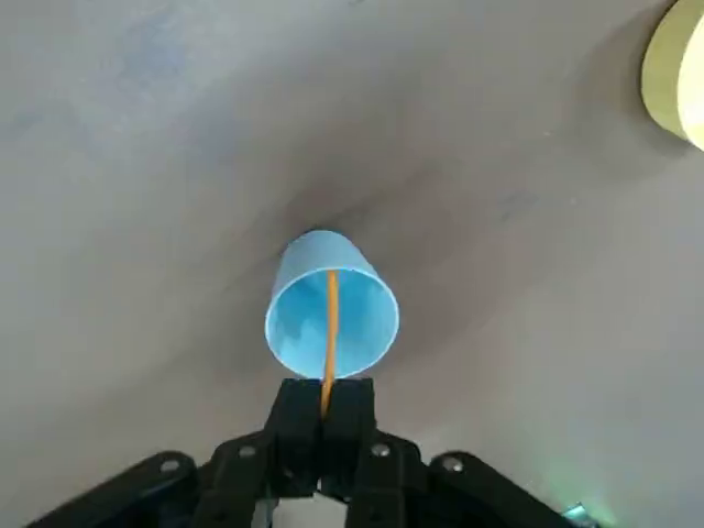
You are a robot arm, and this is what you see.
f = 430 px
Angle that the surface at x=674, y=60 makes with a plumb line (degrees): 13
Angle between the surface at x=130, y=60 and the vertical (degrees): 90
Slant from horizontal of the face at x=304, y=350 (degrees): 84
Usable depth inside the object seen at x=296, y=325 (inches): 3.1
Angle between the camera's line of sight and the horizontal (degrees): 63
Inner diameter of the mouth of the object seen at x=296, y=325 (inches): 2.8
